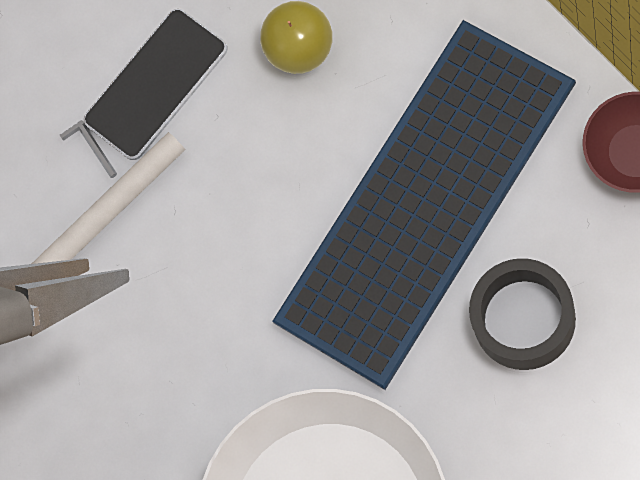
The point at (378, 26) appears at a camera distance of 6.8ft.
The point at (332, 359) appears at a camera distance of 6.6ft.
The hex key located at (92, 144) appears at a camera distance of 6.9ft.
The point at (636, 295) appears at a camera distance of 6.5ft.
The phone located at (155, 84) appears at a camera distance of 6.9ft.
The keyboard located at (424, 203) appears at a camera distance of 6.6ft.
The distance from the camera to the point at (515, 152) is 6.6ft.
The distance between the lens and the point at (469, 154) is 6.6ft.
